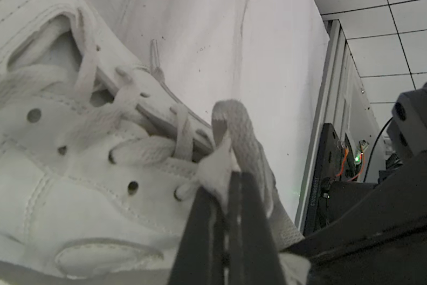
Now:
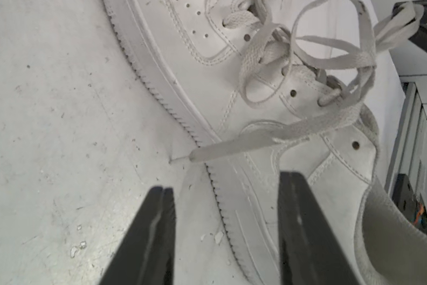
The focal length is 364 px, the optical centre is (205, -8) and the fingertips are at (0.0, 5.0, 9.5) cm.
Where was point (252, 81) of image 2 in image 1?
[56, 184]
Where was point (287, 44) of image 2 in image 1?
[119, 107]
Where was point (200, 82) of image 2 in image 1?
out of view
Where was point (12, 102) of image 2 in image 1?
out of view
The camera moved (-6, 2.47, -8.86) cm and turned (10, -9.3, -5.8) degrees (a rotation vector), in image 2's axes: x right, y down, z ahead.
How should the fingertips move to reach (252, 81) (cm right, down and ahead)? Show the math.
Match in image 1: (56, 184)
Lens distortion: small
Without the rotation = (56, 184) rotated by (-10, 9.3, 5.8) degrees = (87, 245)
Disparity in x = 87 - 252 = -165 px
Pixels from centre = 87 - 205 = -118 px
Depth = (focal length * move right - pixels from centre * move ahead) / disparity = (364 * (-6) - (-118) * (-8.86)) / (-165) = (-2184 - 1045.48) / (-165) = -3229.48 / (-165) = 19.6 cm
Right of the camera: about 2.5 cm
Down from the camera: about 4.5 cm
From the fingertips = (right, down, depth) - fingertips = (2.5, 4.5, 19.6) - (0.0, 5.0, 9.5) = (2.5, -0.5, 10.1) cm
Between the fingers? no
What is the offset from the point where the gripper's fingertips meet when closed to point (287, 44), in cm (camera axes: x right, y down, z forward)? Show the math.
Match in image 1: (119, 107)
Lens distortion: small
Without the rotation = (119, 107) rotated by (-10, 9.3, 5.8) degrees = (161, 170)
Disparity in x = 161 - 287 = -126 px
Pixels from centre = 161 - 205 = -44 px
Depth = (focal length * move right - pixels from centre * move ahead) / disparity = (364 * (-6) - (-44) * (-8.86)) / (-126) = (-2184 - 389.84) / (-126) = -2573.84 / (-126) = 20.4 cm
Right of the camera: about 4.6 cm
Down from the camera: about 2.7 cm
From the fingertips = (right, down, depth) - fingertips = (4.6, 2.7, 20.4) - (0.0, 5.0, 9.5) = (4.6, -2.3, 10.9) cm
Between the fingers? no
